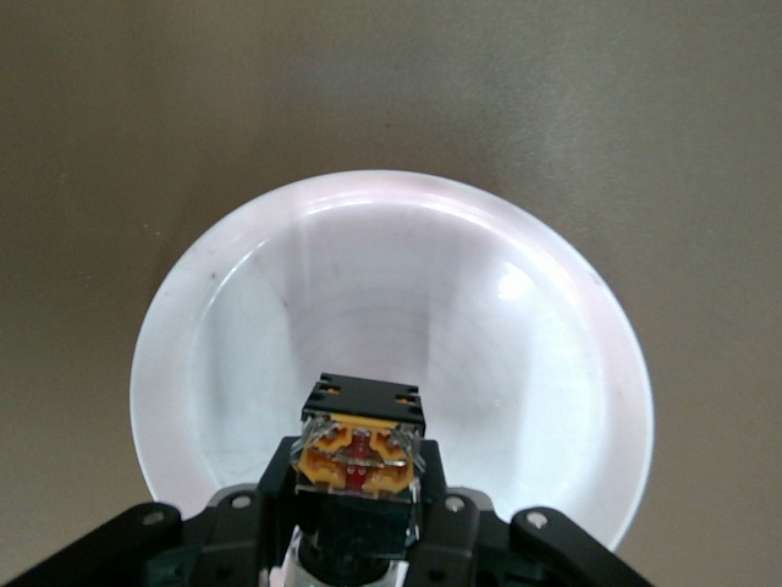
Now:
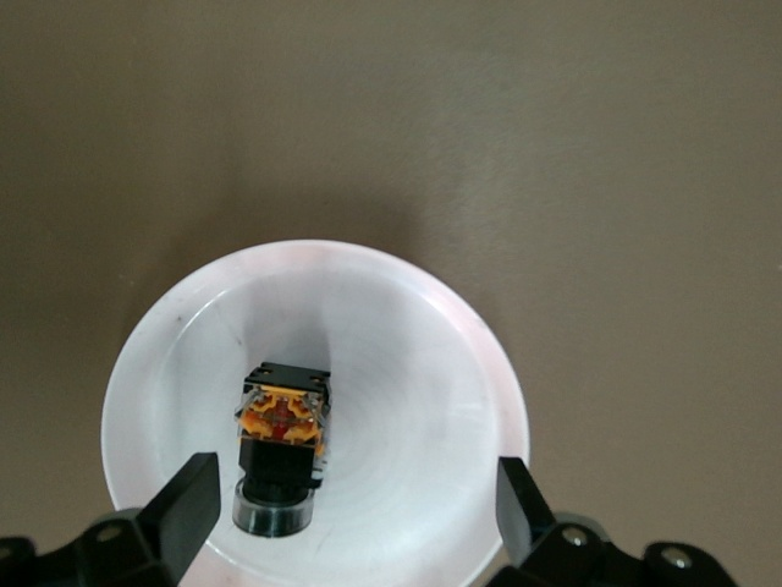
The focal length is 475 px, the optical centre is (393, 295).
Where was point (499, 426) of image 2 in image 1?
[609, 409]
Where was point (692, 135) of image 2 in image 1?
out of view
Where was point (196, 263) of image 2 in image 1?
[230, 207]
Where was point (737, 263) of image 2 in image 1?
out of view
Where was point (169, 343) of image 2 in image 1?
[202, 304]
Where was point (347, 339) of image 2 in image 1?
[416, 299]
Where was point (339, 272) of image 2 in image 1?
[406, 214]
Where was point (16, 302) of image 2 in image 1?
[32, 258]
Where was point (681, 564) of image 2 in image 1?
on the gripper
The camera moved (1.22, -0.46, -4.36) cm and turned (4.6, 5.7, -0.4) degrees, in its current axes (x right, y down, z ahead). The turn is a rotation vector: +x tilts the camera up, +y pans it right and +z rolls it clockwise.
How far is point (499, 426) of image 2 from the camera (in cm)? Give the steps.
Match in image 1: (609, 409)
Lens distortion: small
Without the rotation = (609, 409) rotated by (-4.6, -5.7, 0.4) degrees = (557, 446)
Shift in x = 557 - 499 = 58 px
Pixels from centre = 557 - 393 = 164 px
Depth = (focal length * move right - pixels from centre * move ahead) / shift = (475 * 1.22 - 164 * (-4.36)) / 58 = (579.5 - (-715.04)) / 58 = 1294.54 / 58 = 22.3 cm
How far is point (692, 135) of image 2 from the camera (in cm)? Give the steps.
Match in image 1: out of view, so can't triangulate
Depth by eye: about 20.5 cm
